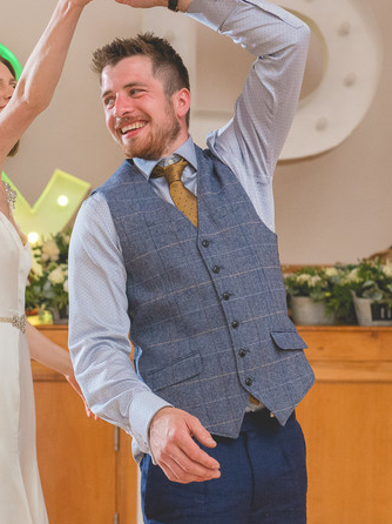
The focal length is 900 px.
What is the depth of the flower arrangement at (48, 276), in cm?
372.1
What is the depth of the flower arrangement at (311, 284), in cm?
372.9
